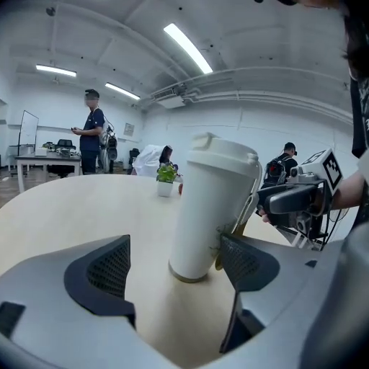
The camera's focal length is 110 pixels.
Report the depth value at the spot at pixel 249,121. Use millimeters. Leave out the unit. 2433
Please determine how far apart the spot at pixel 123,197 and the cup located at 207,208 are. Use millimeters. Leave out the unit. 387
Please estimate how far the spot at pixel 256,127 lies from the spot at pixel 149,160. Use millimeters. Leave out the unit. 2833
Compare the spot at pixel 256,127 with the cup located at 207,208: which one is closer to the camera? cup located at 207,208
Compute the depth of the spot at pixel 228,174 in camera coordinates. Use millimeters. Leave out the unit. 91
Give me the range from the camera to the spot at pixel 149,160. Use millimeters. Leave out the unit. 1033
